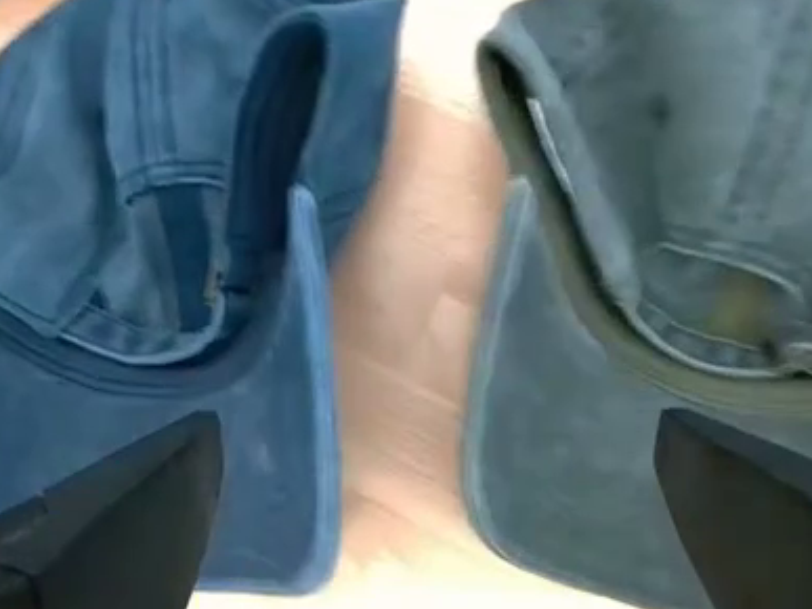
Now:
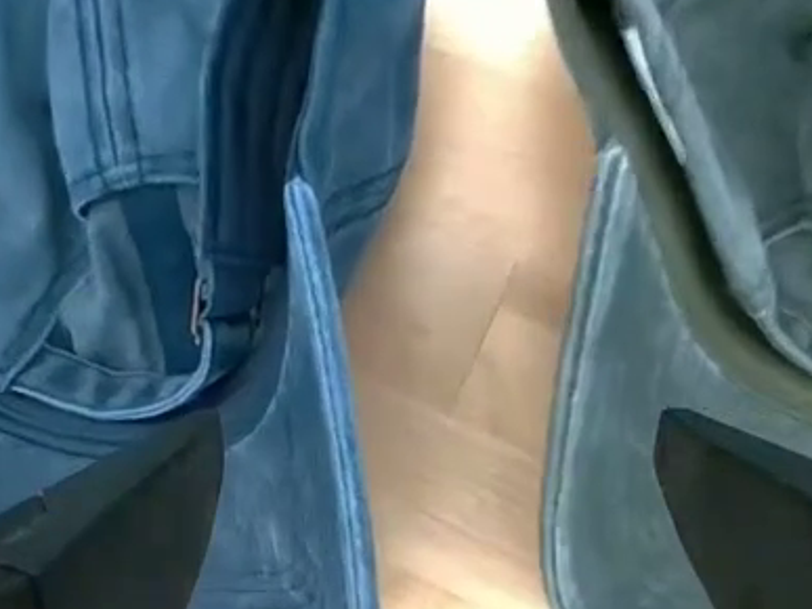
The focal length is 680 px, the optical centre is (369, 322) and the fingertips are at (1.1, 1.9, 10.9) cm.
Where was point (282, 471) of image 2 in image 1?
[273, 406]
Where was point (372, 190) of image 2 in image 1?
[351, 198]
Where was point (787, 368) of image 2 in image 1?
[645, 345]
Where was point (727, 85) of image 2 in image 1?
[614, 139]
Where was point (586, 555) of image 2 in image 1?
[493, 476]
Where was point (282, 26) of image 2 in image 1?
[293, 76]
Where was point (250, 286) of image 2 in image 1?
[255, 266]
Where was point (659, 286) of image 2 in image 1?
[553, 279]
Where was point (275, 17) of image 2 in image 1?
[290, 72]
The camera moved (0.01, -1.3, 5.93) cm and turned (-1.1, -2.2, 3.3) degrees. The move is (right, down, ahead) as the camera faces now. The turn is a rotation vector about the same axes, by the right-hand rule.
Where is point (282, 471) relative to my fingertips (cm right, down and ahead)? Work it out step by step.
In image 1: (273, 406)
Lens distortion: small
With the camera's turn undone = (273, 406) rotated by (1.1, 2.2, -3.3) degrees = (304, 397)
Shift in y = 397 − 471 = -74 px
Pixels from centre = 397 − 322 = 75 px
Depth = (focal length × move down − pixels from centre × move ahead) ÷ shift = (680 × (-1.3) − 75 × 5.93) ÷ (-74) = (-884 − 444.75) ÷ (-74) = -1328.75 ÷ (-74) = 18.0 cm
Right of the camera = (x − centre x) × depth ÷ focal length = (282 − 369) × 18.0 ÷ 680 = -2.3 cm
Down from the camera = (y − centre y) × depth ÷ focal length = (471 − 322) × 18.0 ÷ 680 = 3.9 cm
Offset = (right, down, depth) − fingertips = (-2.3, 3.9, 18.0) − (1.1, 1.9, 10.9) = (-3.4, 2.0, 7.1) cm
Between the fingers? no
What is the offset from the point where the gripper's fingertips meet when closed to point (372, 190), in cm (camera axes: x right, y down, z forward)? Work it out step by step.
In image 1: (351, 198)
Lens distortion: small
With the camera's turn undone = (351, 198) rotated by (1.1, 2.2, -3.3) degrees = (370, 185)
Shift in y = 185 − 190 = -5 px, too small to triangulate
Estimated depth ≈ 15.9 cm
Right of the camera = (x − centre x) × depth ÷ focal length = (372 − 369) × 15.9 ÷ 680 = 0.1 cm
Down from the camera = (y − centre y) × depth ÷ focal length = (190 − 322) × 15.9 ÷ 680 = -3.1 cm
Offset = (right, down, depth) − fingertips = (0.1, -3.1, 15.9) − (1.1, 1.9, 10.9) = (-1.0, -5.0, 5.0) cm
Between the fingers? no
